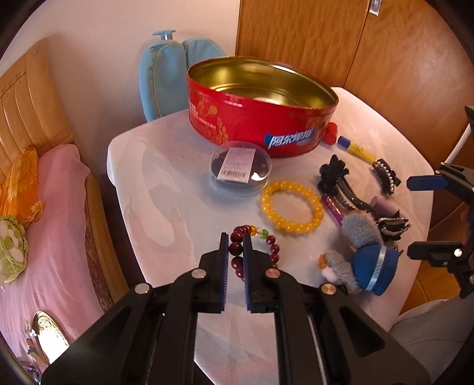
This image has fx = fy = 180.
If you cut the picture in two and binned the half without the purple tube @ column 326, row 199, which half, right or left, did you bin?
left
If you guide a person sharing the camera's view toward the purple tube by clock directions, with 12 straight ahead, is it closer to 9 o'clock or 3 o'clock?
3 o'clock
